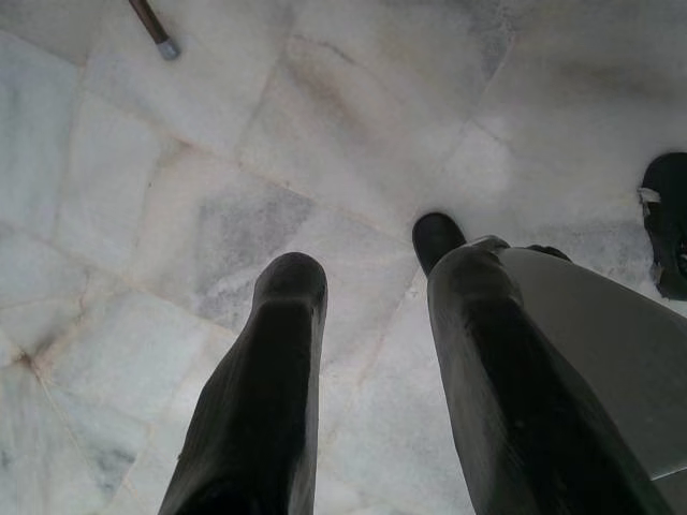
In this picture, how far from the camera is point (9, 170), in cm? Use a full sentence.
From the viewpoint of this photo, point (9, 170) is 66.6cm away.
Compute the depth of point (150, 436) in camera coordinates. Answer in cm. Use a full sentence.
Looking through the camera, point (150, 436) is about 70.9cm away.
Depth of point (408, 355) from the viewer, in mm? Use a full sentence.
Point (408, 355) lies at roughly 617mm from the camera.
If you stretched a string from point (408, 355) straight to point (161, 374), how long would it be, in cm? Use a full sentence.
As the crow flies, point (408, 355) to point (161, 374) is 39.1cm.
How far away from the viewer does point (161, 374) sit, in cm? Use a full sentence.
Along the camera's viewing axis, point (161, 374) is 68.6cm out.
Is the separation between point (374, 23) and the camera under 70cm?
yes
